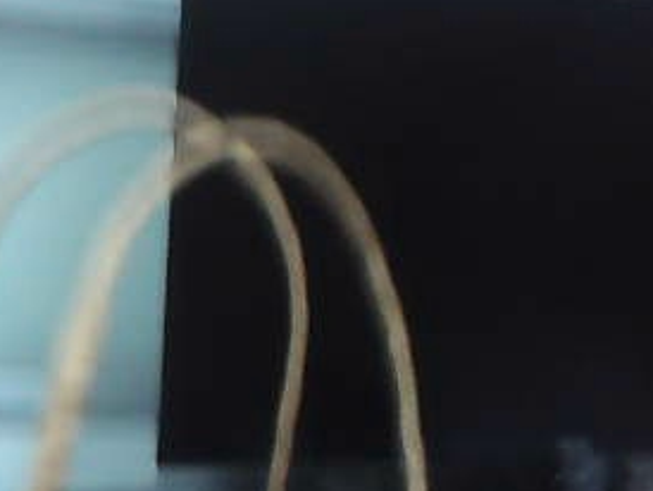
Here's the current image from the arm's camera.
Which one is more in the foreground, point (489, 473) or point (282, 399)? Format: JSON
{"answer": "point (282, 399)"}
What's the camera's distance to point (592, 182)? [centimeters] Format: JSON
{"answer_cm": 69.1}
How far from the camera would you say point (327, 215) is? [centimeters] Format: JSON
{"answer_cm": 64.8}
